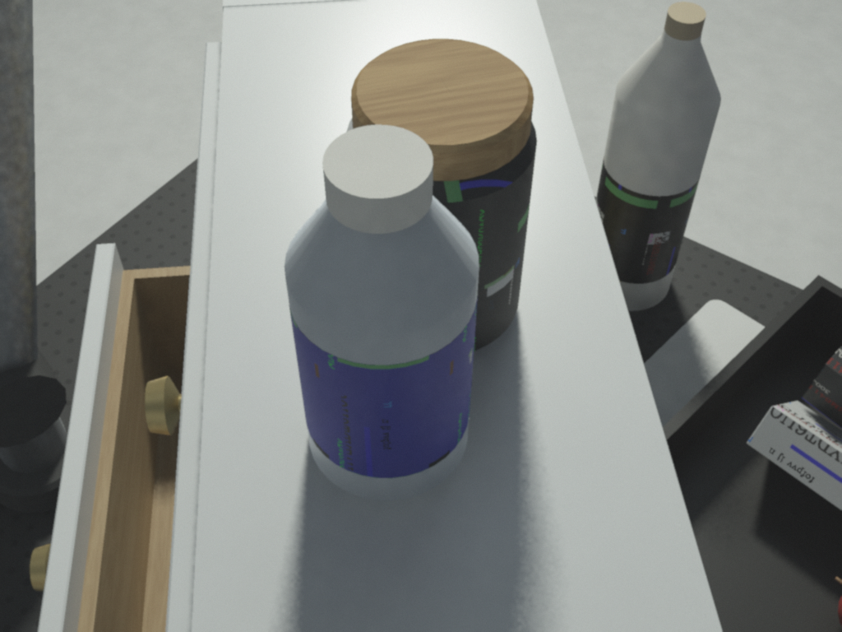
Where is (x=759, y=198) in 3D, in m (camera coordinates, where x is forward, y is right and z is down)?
(2.348, 0.772, -0.267)

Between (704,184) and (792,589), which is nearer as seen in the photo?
(792,589)

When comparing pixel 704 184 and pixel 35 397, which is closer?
pixel 35 397

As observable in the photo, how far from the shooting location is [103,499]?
1.888 feet

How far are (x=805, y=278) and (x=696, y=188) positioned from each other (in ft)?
4.556

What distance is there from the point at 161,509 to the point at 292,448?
350mm

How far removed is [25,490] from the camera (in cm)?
84.9

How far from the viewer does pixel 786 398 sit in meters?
0.946

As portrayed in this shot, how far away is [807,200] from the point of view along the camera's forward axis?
2345mm

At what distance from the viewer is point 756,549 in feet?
2.780

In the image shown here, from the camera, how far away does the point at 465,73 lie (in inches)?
13.48

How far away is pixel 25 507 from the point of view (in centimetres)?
86.2

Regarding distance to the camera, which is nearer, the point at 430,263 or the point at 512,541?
the point at 430,263

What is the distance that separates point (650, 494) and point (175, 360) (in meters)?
0.471

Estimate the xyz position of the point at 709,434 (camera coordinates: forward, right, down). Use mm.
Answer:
(920, 258, 106)

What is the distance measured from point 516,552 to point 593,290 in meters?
0.124

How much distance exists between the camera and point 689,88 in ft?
2.735
